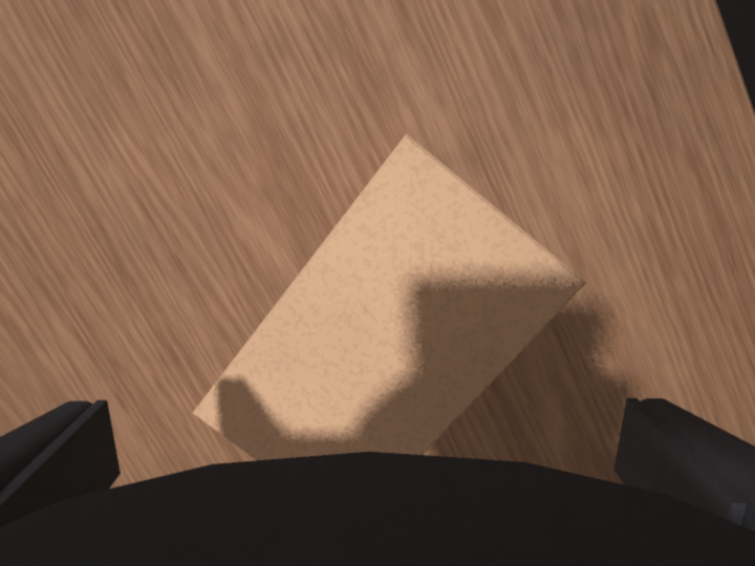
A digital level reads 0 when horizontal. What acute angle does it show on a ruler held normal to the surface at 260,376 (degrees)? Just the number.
90
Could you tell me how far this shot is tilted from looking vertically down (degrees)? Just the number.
13
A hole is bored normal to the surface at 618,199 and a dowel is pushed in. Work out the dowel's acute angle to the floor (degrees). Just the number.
90
